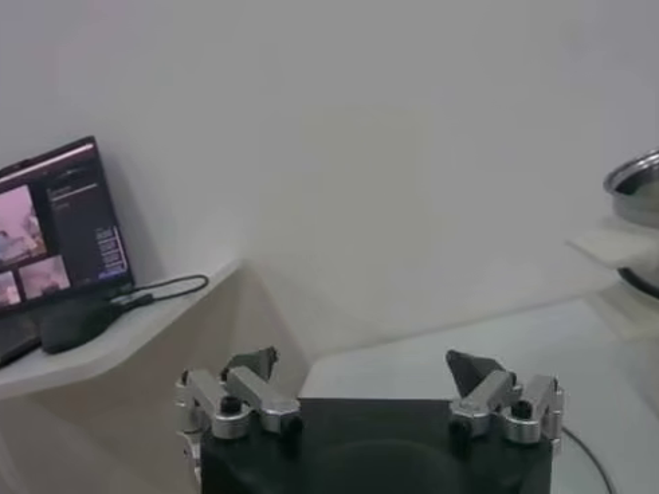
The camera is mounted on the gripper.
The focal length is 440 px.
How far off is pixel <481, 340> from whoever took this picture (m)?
Roughly 0.623 meters.

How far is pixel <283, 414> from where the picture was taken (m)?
Depth: 0.151 meters.

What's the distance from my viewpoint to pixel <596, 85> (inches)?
The camera is 22.9 inches from pixel <596, 85>.

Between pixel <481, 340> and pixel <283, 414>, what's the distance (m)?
I get 0.532 meters.

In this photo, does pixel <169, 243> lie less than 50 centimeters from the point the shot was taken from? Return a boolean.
false

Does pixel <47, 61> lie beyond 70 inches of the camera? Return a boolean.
false

